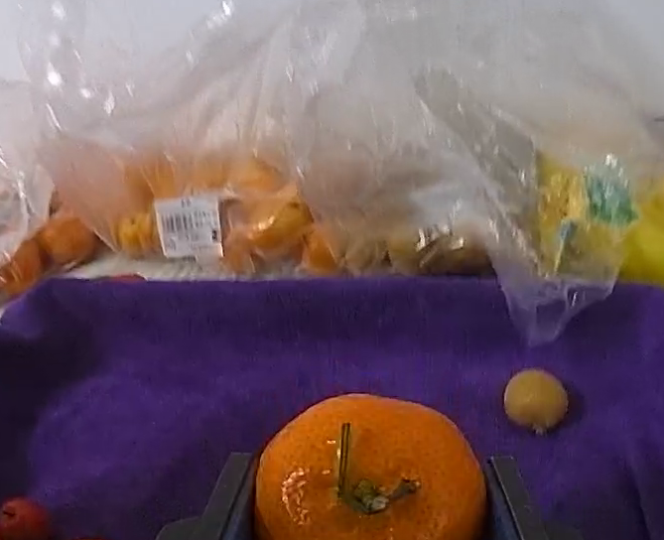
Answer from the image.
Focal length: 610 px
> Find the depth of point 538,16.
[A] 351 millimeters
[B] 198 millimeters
A
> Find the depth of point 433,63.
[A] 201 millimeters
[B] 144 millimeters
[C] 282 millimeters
C
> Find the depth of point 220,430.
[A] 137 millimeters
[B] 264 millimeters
B
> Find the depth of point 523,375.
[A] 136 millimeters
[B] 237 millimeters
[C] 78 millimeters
B
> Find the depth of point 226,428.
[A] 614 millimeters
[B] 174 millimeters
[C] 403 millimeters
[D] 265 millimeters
D
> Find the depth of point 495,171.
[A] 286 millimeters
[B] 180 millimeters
A
